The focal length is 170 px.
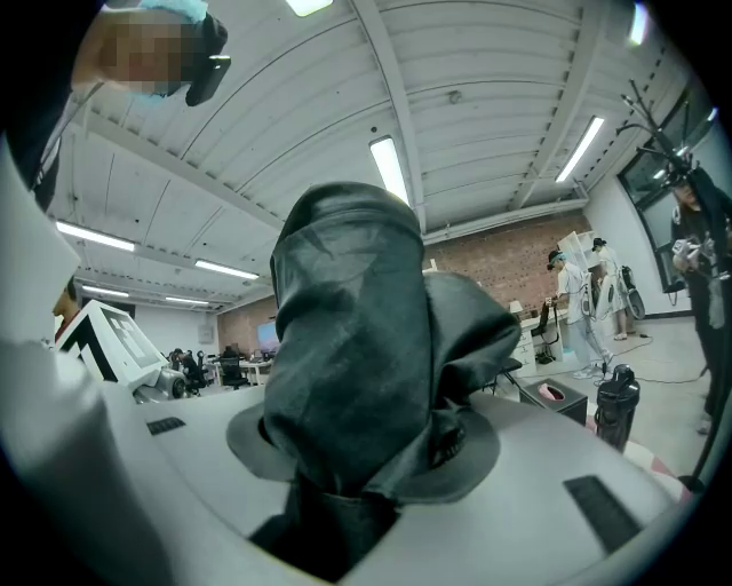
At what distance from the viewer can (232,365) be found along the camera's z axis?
3594 millimetres

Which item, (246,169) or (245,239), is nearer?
(246,169)

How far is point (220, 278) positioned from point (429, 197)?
5.18m

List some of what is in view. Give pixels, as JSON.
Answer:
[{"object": "umbrella", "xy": [367, 342]}]

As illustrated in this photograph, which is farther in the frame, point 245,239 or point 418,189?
point 245,239

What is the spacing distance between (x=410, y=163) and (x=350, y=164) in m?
0.67

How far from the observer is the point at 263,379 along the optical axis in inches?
160.14

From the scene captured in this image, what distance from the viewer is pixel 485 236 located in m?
2.96

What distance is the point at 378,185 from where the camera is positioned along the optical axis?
2127 mm

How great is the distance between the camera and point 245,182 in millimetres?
1603

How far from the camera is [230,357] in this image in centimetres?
367.2

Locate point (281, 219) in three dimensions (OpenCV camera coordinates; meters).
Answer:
(-1.275, -1.119, 2.408)

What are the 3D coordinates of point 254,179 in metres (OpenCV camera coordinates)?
(-1.277, -1.306, 1.598)

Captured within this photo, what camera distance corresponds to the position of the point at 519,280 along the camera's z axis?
2.59m

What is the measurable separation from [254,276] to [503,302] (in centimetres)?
492.6

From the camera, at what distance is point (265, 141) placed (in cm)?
121.8

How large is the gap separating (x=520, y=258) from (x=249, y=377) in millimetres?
7229

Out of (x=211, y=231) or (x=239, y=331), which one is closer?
(x=211, y=231)
